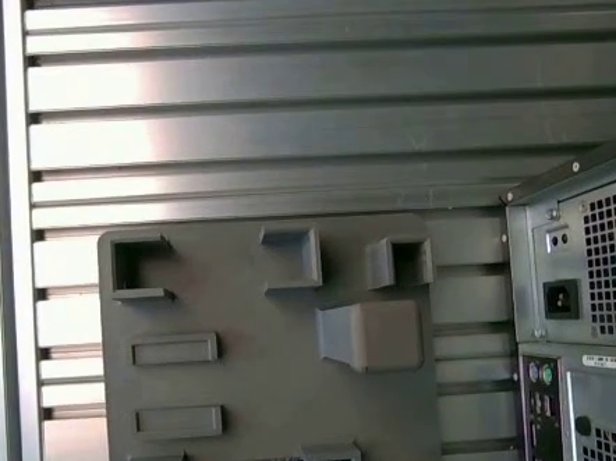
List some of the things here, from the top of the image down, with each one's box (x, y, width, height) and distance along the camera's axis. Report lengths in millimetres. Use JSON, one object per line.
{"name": "gray plastic block", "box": [259, 224, 64, 70], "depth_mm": 362}
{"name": "gray plastic block", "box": [110, 231, 64, 71], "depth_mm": 353}
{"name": "gray plastic block", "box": [365, 237, 68, 53], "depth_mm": 328}
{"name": "gray plastic block", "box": [316, 301, 108, 71], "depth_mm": 226}
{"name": "gray plastic block", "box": [130, 333, 89, 33], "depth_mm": 353}
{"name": "gray plastic block", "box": [134, 405, 89, 35], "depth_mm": 352}

